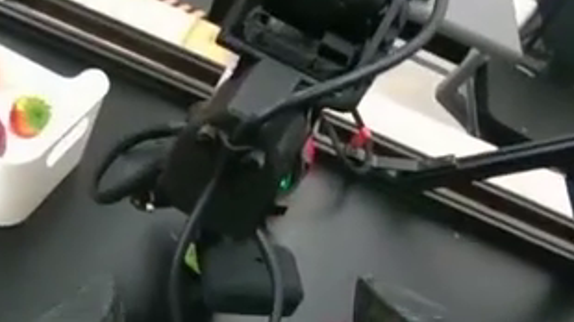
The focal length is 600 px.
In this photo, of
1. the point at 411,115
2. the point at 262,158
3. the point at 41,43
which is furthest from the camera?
the point at 411,115

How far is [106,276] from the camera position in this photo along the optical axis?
1.439 feet

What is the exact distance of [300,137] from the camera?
0.320 meters

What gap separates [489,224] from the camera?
0.661m

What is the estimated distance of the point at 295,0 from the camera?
31.4cm

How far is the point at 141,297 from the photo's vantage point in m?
0.440

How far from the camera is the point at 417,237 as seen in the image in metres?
0.616

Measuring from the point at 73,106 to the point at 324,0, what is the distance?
0.237 metres

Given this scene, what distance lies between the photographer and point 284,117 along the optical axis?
11.76 inches

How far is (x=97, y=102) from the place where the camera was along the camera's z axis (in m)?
0.461

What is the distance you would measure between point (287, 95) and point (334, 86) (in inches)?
0.91

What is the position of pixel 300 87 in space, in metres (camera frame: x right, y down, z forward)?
(0.006, -0.037, 0.314)

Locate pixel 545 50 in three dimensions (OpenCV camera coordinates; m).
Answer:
(0.721, -0.309, 1.865)

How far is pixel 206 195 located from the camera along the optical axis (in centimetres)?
29.8

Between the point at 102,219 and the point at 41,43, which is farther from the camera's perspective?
the point at 41,43

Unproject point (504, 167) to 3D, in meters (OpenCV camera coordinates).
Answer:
(0.204, 0.007, 0.615)

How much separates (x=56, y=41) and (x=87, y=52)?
35mm

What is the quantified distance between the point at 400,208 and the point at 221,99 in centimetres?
38.3

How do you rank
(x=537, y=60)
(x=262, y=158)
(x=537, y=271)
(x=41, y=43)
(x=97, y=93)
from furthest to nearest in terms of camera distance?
(x=537, y=60), (x=537, y=271), (x=41, y=43), (x=97, y=93), (x=262, y=158)

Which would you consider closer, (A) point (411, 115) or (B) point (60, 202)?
(B) point (60, 202)

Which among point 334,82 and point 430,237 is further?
point 430,237

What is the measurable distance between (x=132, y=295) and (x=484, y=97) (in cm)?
130.0

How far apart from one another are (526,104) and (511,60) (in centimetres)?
77.4
